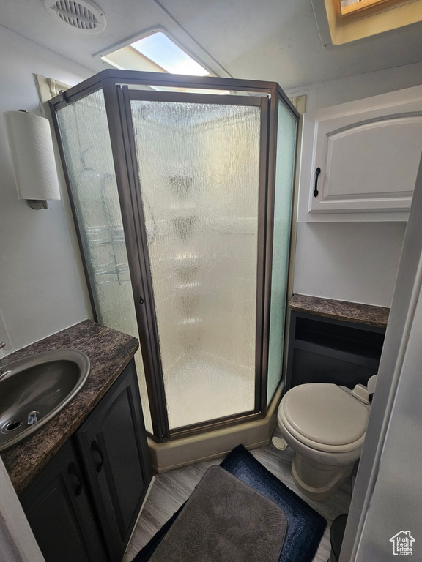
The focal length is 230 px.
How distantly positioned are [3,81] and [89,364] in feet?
4.16

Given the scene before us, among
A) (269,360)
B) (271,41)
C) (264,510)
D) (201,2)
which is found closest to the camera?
(201,2)

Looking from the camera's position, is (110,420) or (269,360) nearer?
(110,420)

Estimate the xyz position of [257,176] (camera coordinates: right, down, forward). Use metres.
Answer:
(0.23, -0.53, 1.15)

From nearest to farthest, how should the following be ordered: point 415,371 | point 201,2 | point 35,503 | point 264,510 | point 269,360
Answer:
point 415,371 < point 35,503 < point 201,2 < point 264,510 < point 269,360

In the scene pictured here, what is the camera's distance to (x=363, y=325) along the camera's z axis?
54.6 inches

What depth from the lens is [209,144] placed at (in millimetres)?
1121

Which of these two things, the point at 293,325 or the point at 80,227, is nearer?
the point at 80,227

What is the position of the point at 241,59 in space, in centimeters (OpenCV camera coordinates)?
(15, -112, 116)

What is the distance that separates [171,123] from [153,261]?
641 millimetres

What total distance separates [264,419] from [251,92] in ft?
6.20

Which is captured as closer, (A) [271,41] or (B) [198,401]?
(A) [271,41]

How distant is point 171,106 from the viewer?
102 centimetres

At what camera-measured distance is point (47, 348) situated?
1.12m

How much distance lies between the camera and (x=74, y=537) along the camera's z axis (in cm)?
75

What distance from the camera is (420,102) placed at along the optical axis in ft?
3.37

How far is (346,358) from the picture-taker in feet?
4.98

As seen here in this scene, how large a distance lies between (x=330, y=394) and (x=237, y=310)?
76 centimetres

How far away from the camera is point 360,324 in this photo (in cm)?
139

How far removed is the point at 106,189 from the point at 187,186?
0.39 metres

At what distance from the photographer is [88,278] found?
1.40 metres

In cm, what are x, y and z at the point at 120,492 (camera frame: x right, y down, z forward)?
(-39, 92, 100)

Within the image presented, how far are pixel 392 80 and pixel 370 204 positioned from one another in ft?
2.30
